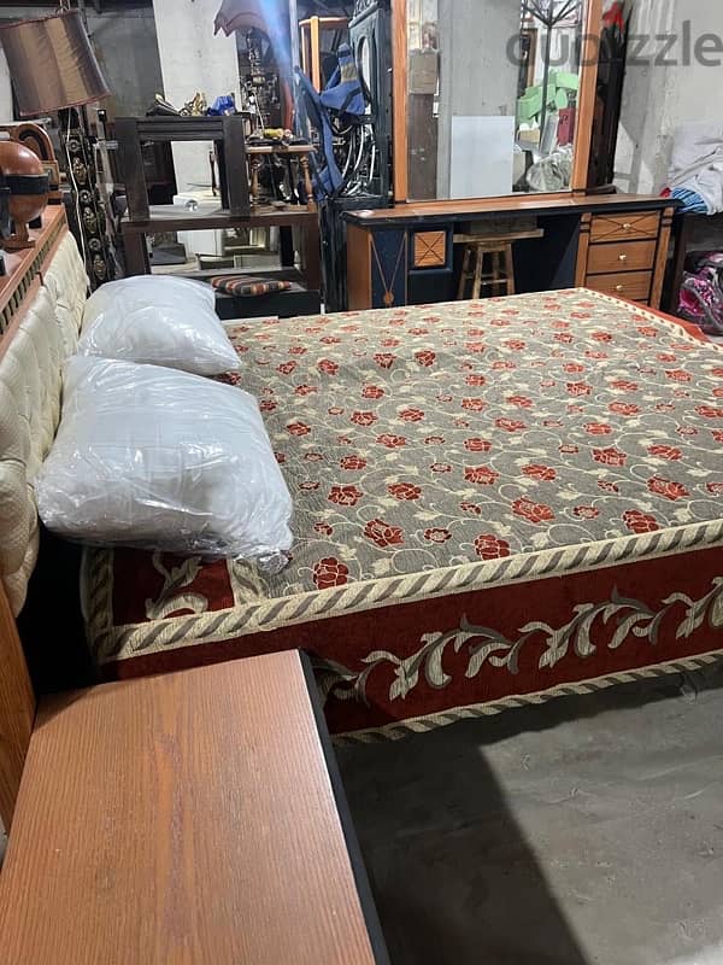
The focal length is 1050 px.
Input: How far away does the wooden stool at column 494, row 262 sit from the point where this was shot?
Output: 15.5 ft
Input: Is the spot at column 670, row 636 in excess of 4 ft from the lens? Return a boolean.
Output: True
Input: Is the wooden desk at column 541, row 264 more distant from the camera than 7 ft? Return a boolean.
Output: True
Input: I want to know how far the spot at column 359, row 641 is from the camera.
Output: 7.7 ft
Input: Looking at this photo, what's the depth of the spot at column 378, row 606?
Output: 7.7 ft
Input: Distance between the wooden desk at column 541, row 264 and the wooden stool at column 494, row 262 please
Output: 1.0 ft
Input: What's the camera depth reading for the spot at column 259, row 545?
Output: 7.8 ft
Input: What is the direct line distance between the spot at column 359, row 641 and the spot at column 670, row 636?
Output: 2.5 ft
